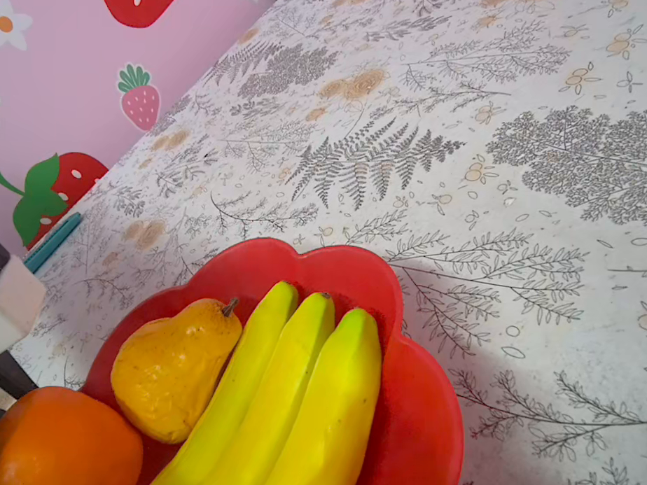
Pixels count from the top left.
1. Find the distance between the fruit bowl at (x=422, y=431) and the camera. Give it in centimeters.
18.7 cm.
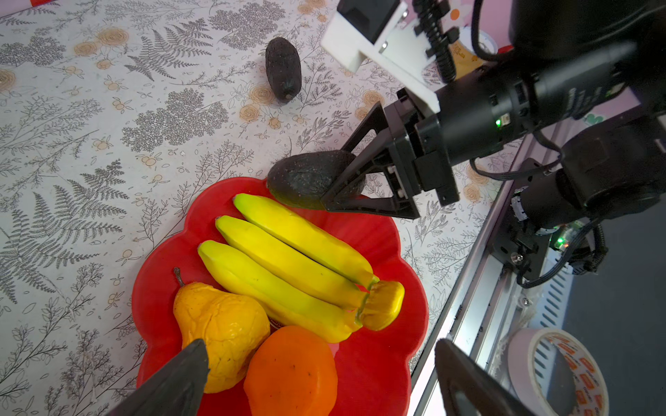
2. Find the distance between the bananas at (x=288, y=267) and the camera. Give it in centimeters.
22.2 cm.
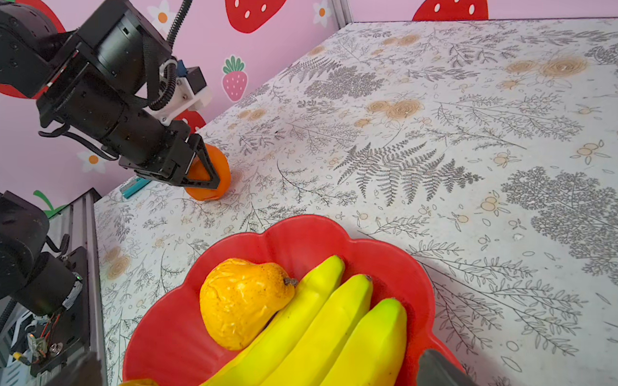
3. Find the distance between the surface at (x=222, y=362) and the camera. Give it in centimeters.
27.8 cm.
